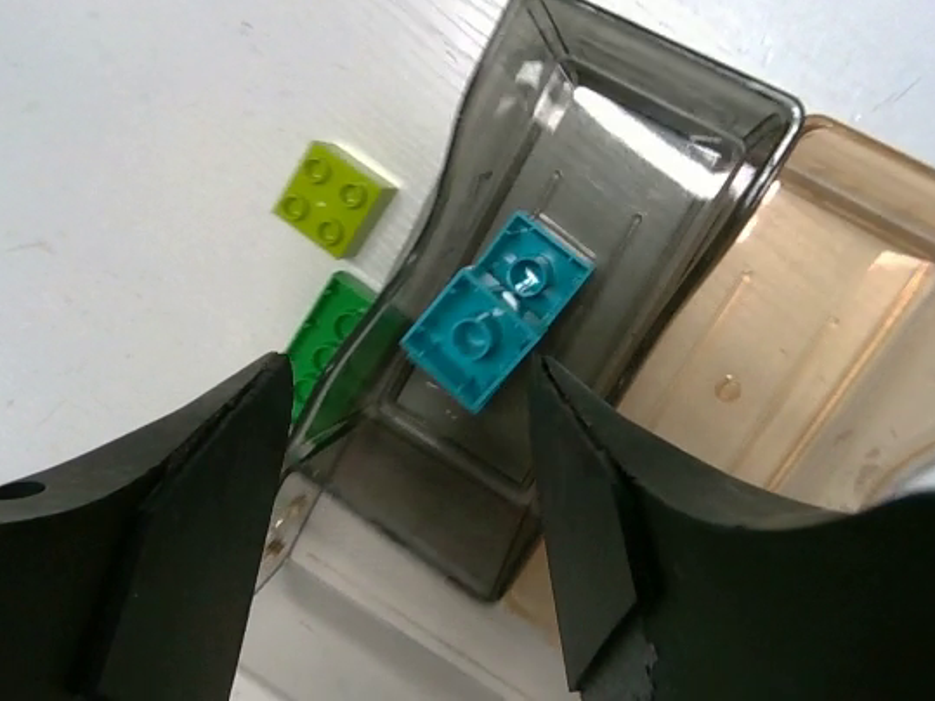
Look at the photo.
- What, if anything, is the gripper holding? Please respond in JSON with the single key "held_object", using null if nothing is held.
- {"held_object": null}
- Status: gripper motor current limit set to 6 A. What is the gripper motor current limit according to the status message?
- The gripper motor current limit is 6 A.
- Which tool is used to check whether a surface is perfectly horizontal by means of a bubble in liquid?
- A spirit level
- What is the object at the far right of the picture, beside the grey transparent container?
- It is a transparent plastic container with an amber tint.
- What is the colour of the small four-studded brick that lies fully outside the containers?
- The brick is lime green.
- How far sideways must you move the gripper to be aligned with the box at pixel <661, 63> in mm? Roughly is fine.
- Right: 66 mm.
